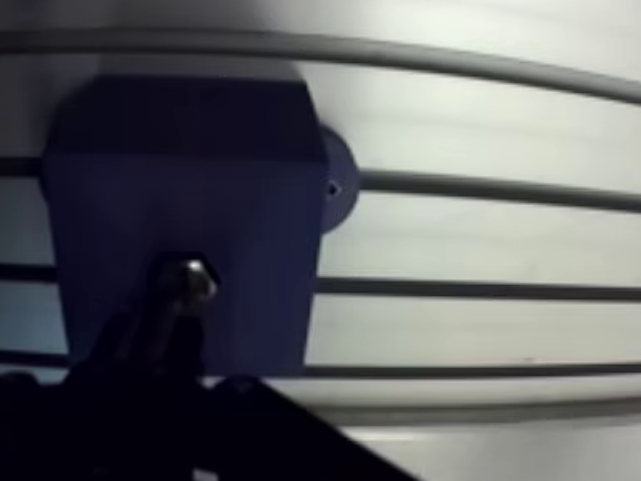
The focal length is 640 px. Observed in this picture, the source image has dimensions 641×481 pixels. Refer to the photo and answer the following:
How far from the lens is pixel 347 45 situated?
8.83 inches

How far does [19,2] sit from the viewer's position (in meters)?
0.193

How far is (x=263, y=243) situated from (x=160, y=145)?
0.126 ft

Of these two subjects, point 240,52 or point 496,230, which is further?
point 496,230

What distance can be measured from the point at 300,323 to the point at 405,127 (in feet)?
0.297

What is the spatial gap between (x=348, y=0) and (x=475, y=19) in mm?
46

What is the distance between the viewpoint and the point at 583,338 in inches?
11.94

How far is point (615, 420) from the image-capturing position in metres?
0.331

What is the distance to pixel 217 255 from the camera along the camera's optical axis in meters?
0.174

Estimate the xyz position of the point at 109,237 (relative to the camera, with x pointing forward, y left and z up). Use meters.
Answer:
(0.167, 0.057, 0.001)

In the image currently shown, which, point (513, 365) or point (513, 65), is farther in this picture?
point (513, 365)

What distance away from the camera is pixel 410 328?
0.287 meters

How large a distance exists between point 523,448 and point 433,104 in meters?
0.206

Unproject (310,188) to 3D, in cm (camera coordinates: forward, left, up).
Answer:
(16.7, 0.3, 1.3)

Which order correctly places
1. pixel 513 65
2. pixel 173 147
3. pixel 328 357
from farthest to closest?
1. pixel 328 357
2. pixel 513 65
3. pixel 173 147

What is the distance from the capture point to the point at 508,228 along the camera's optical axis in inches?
10.40

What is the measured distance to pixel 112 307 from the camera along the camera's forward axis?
0.587 feet

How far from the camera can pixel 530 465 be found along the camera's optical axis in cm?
34.1

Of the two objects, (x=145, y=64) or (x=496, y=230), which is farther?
(x=496, y=230)

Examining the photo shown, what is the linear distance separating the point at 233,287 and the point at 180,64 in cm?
8.6

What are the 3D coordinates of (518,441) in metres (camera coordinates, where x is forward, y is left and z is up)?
(0.327, -0.110, -0.109)

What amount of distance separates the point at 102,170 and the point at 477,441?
25.1cm

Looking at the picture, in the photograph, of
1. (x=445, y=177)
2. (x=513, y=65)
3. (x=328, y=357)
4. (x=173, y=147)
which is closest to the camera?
(x=173, y=147)
